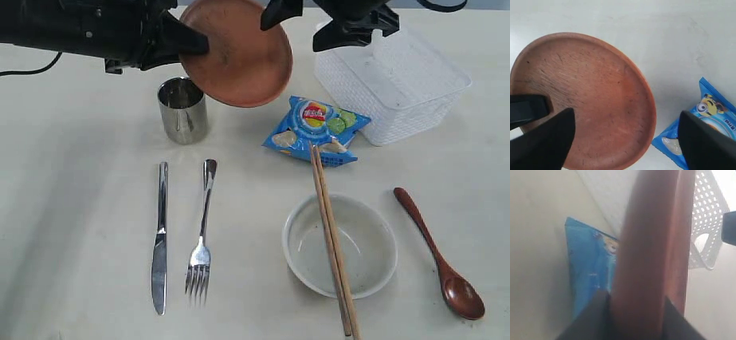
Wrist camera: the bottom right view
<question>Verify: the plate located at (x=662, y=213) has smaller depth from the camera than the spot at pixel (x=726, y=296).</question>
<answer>Yep</answer>
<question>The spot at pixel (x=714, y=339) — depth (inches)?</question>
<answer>I'd estimate 21.3 in.</answer>
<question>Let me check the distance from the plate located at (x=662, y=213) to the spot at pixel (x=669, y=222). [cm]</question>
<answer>About 0.3 cm.</answer>
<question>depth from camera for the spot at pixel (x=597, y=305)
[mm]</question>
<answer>I'd estimate 100 mm.</answer>
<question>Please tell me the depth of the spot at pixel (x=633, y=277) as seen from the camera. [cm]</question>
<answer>I'd say 9.3 cm.</answer>
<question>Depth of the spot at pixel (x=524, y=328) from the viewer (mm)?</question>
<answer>Estimated at 284 mm.</answer>
